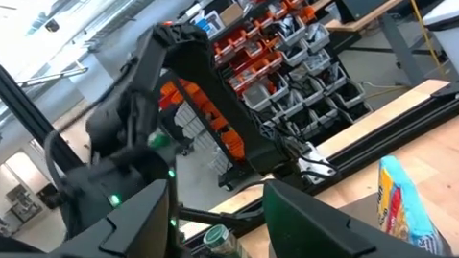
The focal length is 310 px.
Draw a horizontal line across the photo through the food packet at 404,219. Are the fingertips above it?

yes

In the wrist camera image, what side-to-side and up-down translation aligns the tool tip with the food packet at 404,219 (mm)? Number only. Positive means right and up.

[+197, -118]

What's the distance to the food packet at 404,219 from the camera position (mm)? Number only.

290

